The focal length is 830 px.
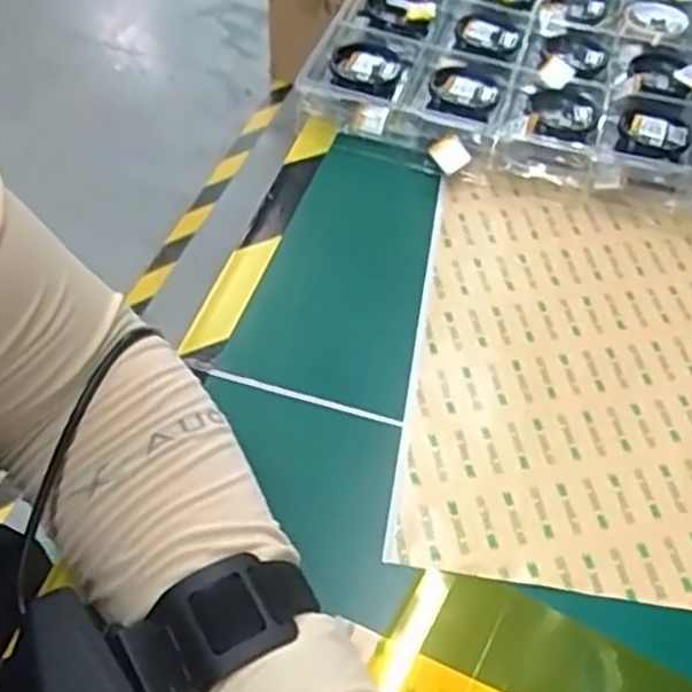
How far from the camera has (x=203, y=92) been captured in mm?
1837

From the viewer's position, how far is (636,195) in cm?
48.1

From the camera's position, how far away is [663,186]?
0.473 metres

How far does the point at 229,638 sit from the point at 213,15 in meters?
1.965

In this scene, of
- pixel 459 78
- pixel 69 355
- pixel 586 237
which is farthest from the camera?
pixel 459 78

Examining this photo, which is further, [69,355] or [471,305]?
[471,305]

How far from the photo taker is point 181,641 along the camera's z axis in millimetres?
268

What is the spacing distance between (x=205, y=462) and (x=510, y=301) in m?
0.204

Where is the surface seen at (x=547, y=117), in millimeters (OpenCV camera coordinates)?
(123, -138, 503)

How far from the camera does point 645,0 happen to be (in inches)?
23.71

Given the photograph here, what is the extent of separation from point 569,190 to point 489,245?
6.8 cm

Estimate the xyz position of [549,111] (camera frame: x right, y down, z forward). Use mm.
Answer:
(125, -143, 507)

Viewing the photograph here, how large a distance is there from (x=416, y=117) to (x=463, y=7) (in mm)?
133

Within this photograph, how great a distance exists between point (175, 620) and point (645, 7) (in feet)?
1.751

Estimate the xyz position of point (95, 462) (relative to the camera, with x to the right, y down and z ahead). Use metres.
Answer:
(-0.087, 0.041, 0.298)

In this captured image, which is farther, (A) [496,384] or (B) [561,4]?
(B) [561,4]

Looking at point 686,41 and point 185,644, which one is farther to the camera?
point 686,41

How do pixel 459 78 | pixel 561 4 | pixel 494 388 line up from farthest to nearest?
1. pixel 561 4
2. pixel 459 78
3. pixel 494 388

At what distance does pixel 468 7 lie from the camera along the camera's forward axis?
0.576 meters

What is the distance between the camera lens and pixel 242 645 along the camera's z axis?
0.855 ft

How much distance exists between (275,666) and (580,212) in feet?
1.081

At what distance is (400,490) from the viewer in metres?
0.367

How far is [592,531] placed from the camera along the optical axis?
35.7 cm
